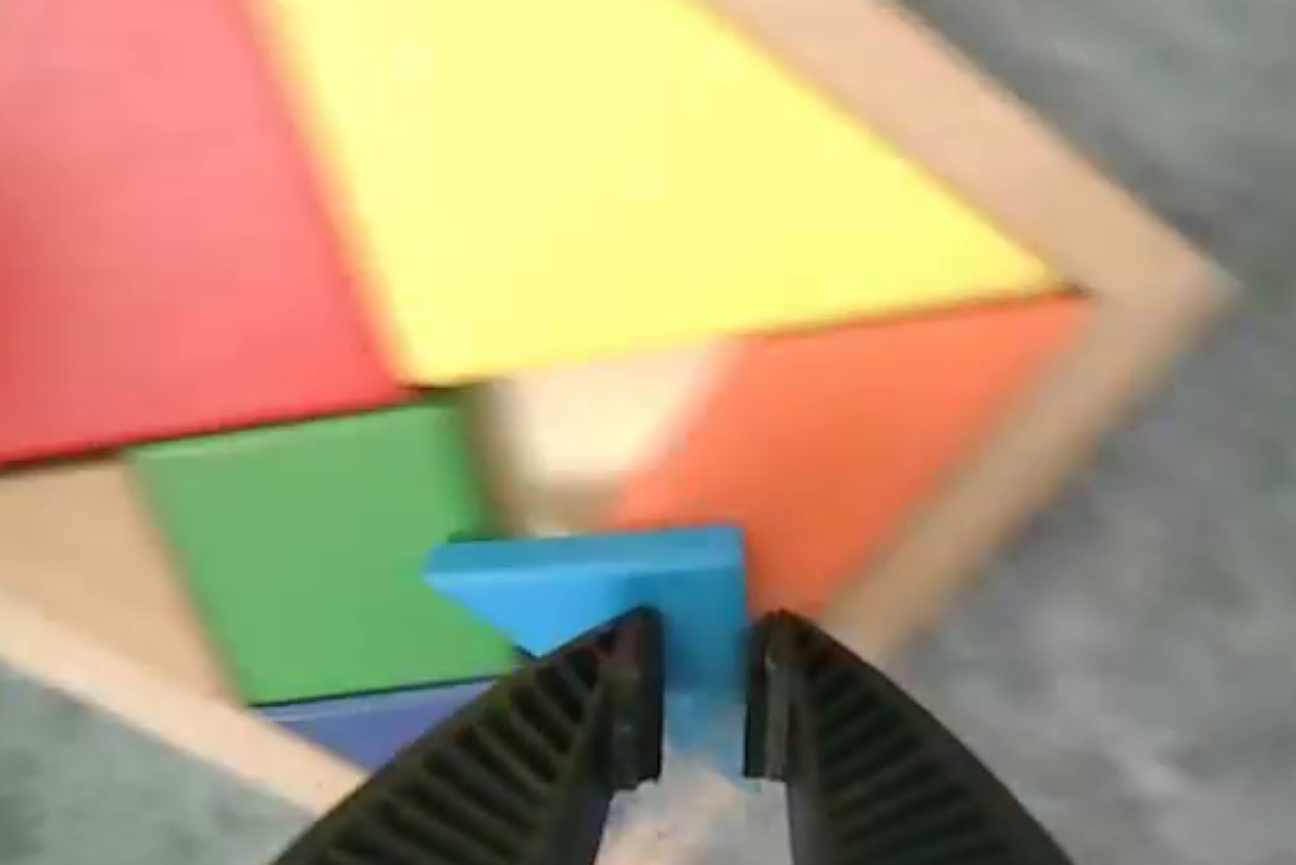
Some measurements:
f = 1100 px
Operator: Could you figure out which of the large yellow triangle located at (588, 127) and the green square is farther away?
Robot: The green square
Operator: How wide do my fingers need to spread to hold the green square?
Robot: 36 millimetres
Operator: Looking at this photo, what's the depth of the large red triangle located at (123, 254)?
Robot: 114 millimetres
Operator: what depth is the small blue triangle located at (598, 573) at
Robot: 126 millimetres
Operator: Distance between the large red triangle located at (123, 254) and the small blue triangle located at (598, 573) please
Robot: 60 millimetres
